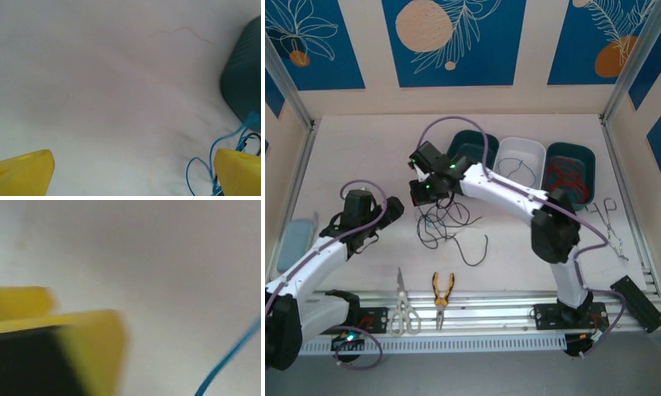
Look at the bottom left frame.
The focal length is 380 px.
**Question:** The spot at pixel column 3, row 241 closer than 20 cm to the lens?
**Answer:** nope

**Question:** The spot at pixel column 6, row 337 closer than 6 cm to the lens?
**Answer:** nope

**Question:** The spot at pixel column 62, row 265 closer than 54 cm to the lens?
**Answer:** yep

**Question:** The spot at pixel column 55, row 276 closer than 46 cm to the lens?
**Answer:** yep

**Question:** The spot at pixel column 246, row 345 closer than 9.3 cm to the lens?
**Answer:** nope

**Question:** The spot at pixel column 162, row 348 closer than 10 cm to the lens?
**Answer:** nope

